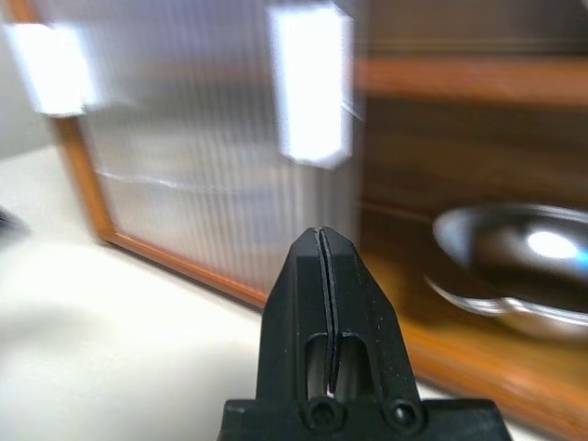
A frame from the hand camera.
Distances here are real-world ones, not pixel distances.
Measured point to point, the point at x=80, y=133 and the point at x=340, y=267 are 11.0 inches apart.
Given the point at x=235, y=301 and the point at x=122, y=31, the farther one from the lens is the point at x=235, y=301.
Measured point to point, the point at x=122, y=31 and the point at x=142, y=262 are 7.1 inches apart.
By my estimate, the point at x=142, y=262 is 12.3 inches from the camera.
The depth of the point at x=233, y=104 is 7.9 inches.
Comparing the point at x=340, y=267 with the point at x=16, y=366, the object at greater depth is the point at x=16, y=366.
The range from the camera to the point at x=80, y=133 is 11.1 inches.
